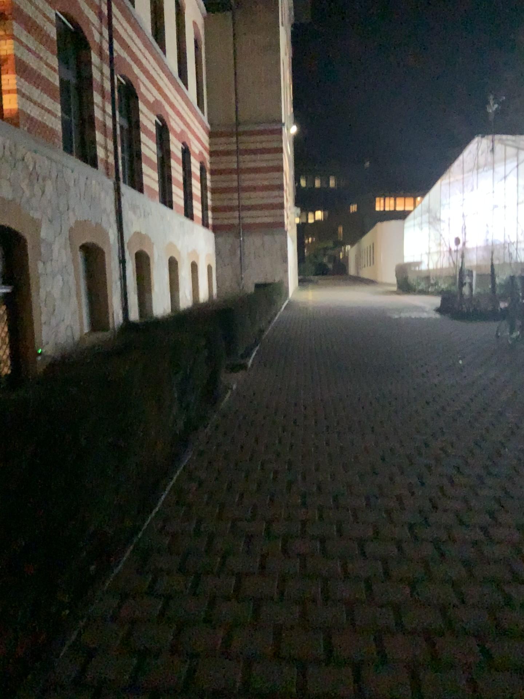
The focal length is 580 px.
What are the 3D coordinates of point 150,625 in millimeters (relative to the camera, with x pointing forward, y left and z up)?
(2344, 446, -1141)

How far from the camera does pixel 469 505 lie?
11.3ft

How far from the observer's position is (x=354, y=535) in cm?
310

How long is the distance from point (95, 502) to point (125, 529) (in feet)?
0.84

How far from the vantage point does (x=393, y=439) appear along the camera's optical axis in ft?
15.4

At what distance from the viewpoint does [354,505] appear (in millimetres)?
3469

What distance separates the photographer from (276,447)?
4539 mm

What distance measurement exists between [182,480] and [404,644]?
6.53 ft

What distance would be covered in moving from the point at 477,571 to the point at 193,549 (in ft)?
4.54

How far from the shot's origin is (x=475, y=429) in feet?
16.1

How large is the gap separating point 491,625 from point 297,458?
2.08 meters

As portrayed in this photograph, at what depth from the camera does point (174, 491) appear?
370cm

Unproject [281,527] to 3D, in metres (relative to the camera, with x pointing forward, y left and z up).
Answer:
(3.20, -0.11, -1.02)

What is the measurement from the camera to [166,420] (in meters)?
4.50

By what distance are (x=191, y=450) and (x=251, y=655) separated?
2.45 meters

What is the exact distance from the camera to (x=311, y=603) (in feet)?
8.19

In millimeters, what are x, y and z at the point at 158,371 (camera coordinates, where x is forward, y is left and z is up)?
(4273, 753, -217)
